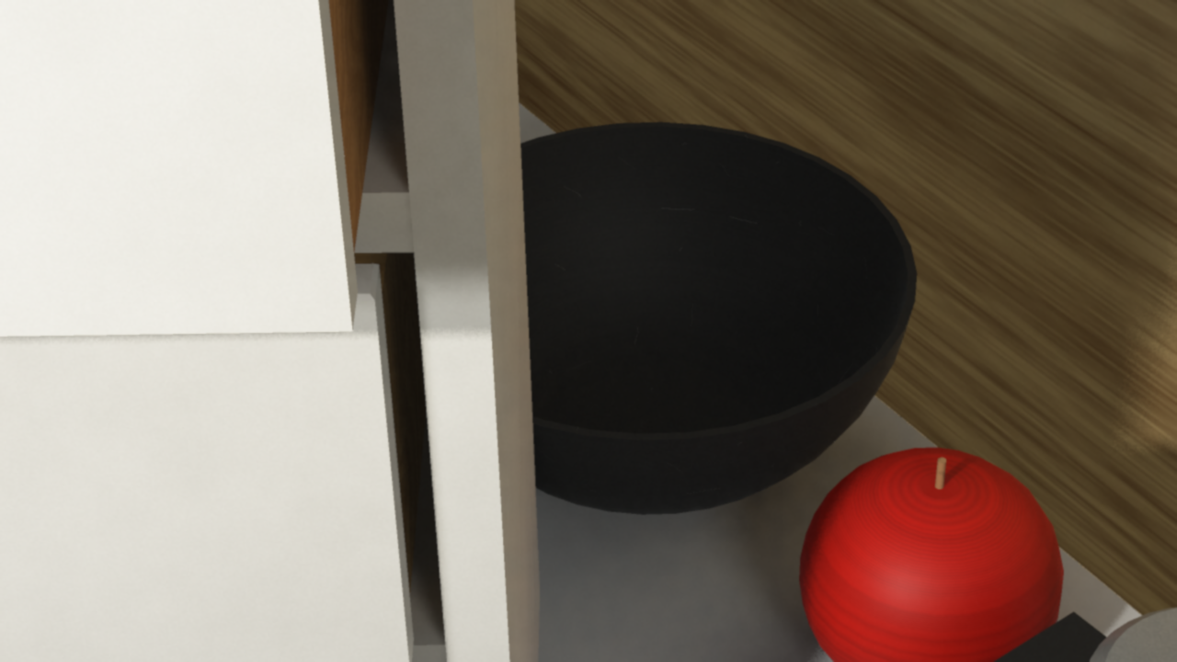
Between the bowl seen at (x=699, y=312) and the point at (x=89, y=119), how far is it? 18.6 inches
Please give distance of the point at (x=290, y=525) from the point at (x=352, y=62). 4.3 inches
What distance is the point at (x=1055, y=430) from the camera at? 39.4 inches
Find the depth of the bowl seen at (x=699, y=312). 33.3 inches
